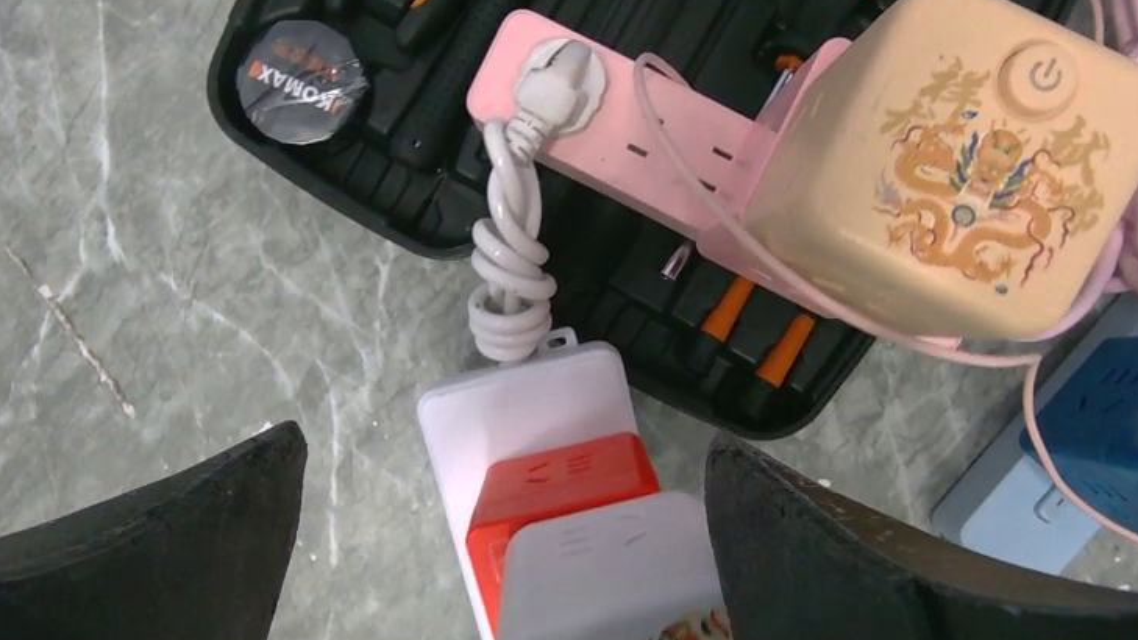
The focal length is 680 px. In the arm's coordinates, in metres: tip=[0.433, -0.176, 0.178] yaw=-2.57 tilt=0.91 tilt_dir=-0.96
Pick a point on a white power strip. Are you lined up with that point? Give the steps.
White power strip: pixel (1004, 512)
Spot straight below the gripper: (529, 412)
Error right in the picture ~ 0.197 m
Error up in the picture ~ -0.040 m
Picture right, in the arm's axes = (cos(yaw), sin(yaw)) = (cos(-2.57), sin(-2.57)) = (-0.841, -0.541)
Picture up, in the arm's axes = (-sin(yaw), cos(yaw)) = (0.541, -0.841)
Move = error right * picture right + error up * picture up = 0.197 * (-0.841, -0.541) + (-0.040) * (0.541, -0.841) = (-0.187, -0.073) m
Goal = tip + move = (0.433, -0.176) + (-0.187, -0.073) = (0.246, -0.249) m
Length of the move = sqrt((-0.187)**2 + (-0.073)**2) = 0.201 m
Lined up (within 0.02 m)? 0.201 >= 0.02, so no
